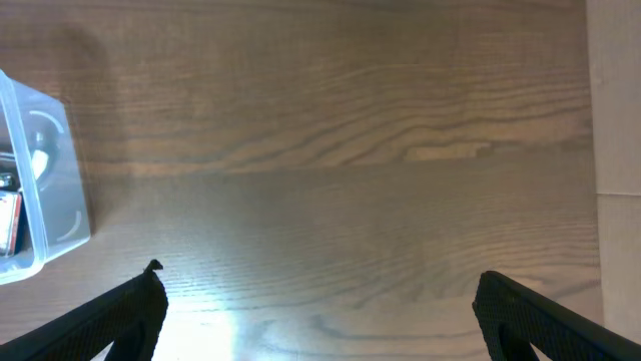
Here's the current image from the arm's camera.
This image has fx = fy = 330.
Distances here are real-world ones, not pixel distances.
The straight-line distance between pixel (197, 272) and pixel (70, 225) is 13.8 centimeters.
The straight-line distance between pixel (158, 290) and pixel (57, 14) is 42.1 centimeters.
The straight-line distance between pixel (327, 99) and pixel (168, 35) is 19.8 centimeters.
Depth-wise, of pixel (158, 290) and pixel (168, 35), the nearer is pixel (158, 290).
Looking at pixel (70, 225) and pixel (197, 272), what sits nearer the lens is pixel (70, 225).
From the lens, pixel (57, 14) is about 36.0 centimeters away.
From the lens, pixel (89, 103) is about 36.5 centimeters away.
